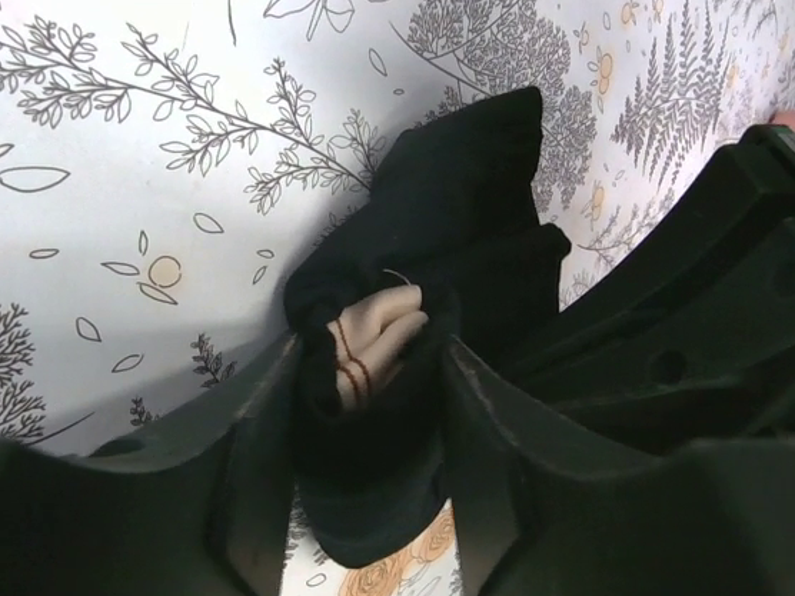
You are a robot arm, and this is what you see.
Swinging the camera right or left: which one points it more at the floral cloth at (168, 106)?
left
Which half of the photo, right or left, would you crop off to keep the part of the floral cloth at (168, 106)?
right
